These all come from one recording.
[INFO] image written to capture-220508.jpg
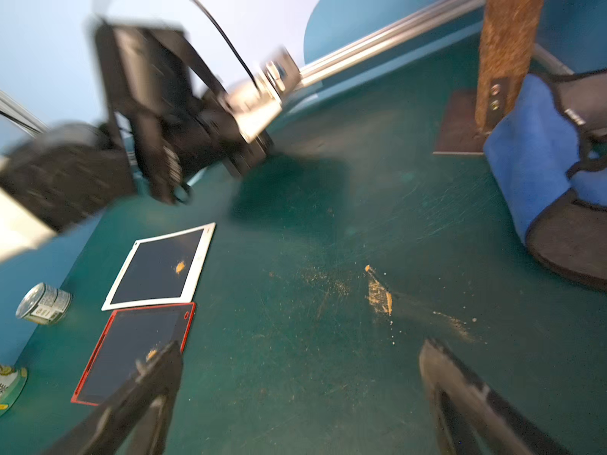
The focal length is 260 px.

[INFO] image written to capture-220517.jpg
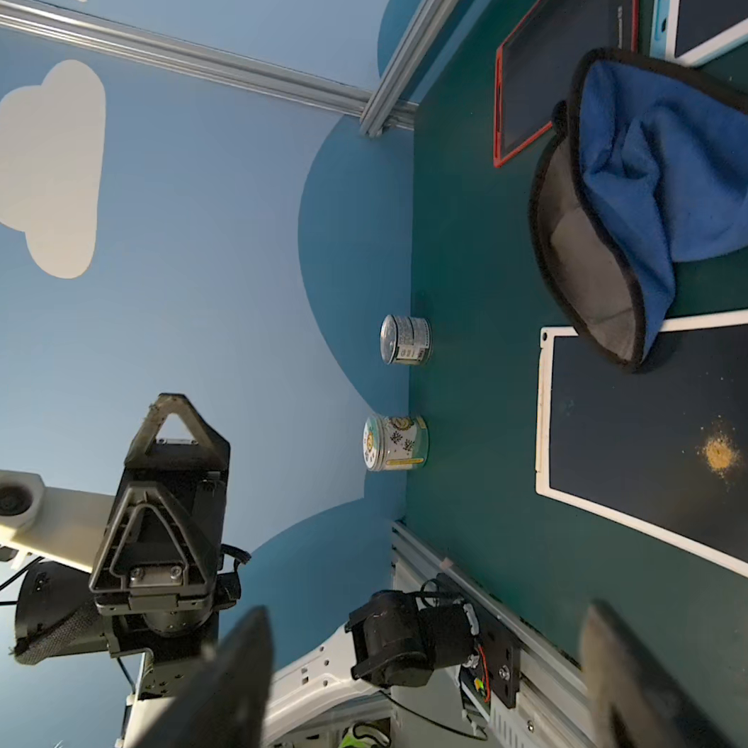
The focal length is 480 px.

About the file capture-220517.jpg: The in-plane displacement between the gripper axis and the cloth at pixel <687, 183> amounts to 7.1 inches right and 1.9 inches up.
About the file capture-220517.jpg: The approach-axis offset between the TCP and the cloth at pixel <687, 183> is 11.1 inches.
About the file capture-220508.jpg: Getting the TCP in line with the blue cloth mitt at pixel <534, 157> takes 9.4 inches right and 0.9 inches up.
